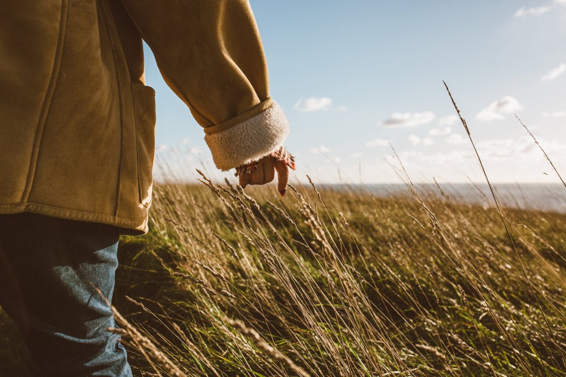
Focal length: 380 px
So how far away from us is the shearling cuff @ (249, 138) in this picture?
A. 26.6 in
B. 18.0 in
A
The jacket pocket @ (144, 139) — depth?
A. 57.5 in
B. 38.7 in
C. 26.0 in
C
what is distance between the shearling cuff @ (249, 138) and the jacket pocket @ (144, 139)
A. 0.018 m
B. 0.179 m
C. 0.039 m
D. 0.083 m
B
